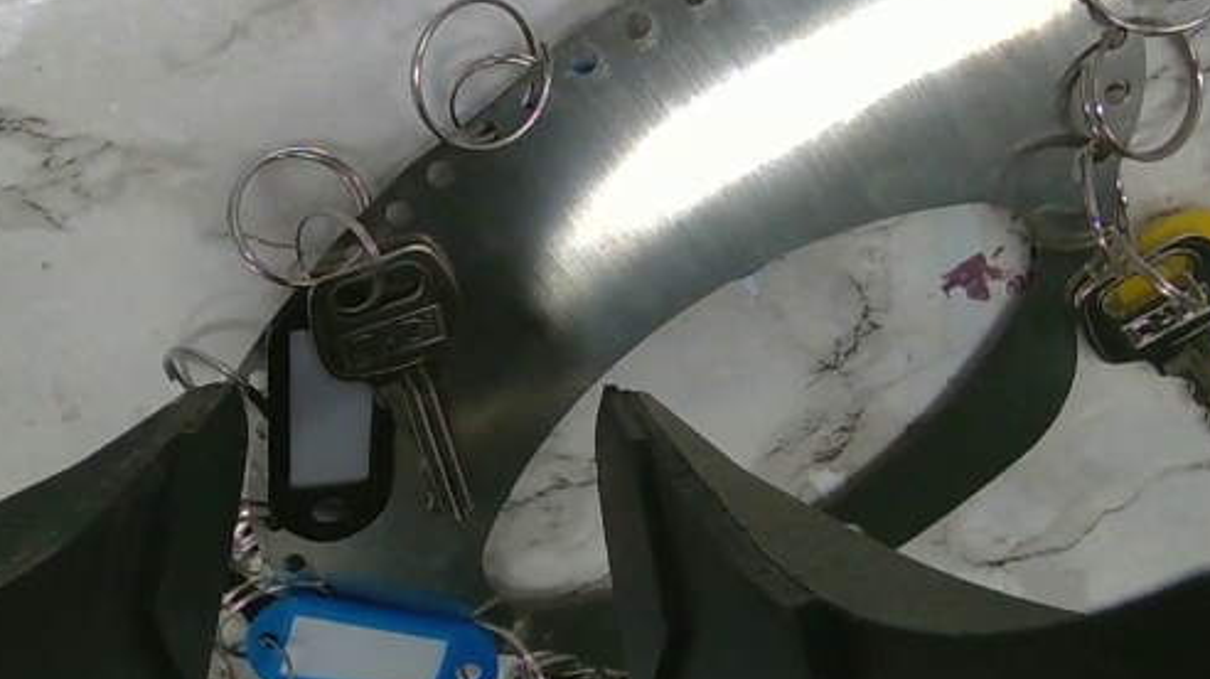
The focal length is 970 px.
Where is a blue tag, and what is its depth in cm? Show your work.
Position in the image: (343, 650)
Endpoints: (249, 635), (496, 678)
Span in the image = sqrt((496 - 249)^2 + (678 - 635)^2) = 251 px
Physical span ≈ 4.9 cm
Distance = focal length * physical span / span in the image = 970 * 4.9 / 251 = 18.9 cm
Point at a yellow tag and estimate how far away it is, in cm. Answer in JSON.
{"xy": [1189, 225], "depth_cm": 16.4}
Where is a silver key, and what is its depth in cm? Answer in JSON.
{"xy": [382, 323], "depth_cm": 16.1}
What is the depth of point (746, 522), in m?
0.090
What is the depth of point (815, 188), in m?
0.162
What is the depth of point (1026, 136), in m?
0.159
